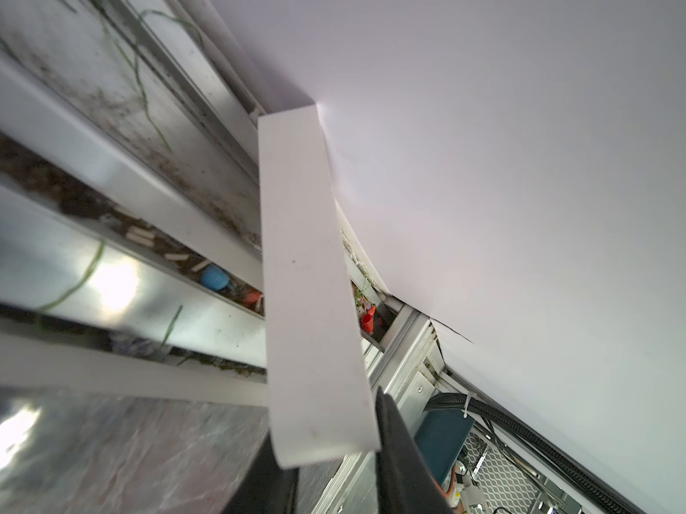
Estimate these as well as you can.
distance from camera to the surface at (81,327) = 7.2 centimeters.
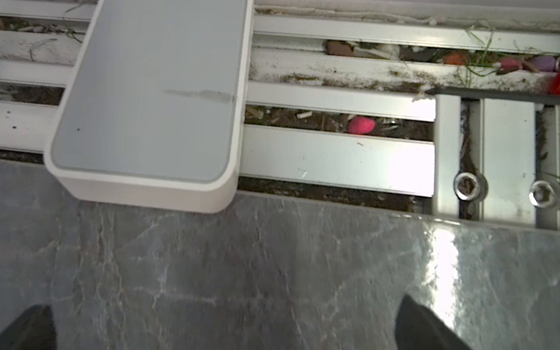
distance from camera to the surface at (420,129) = 18.5 centimeters.
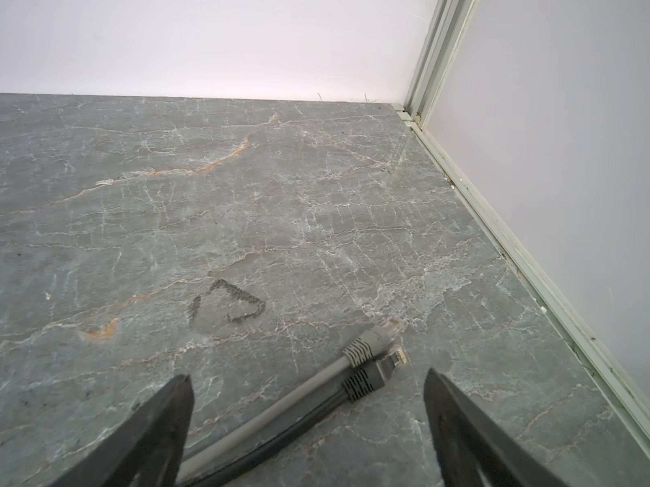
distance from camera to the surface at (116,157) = 25.9 centimeters.
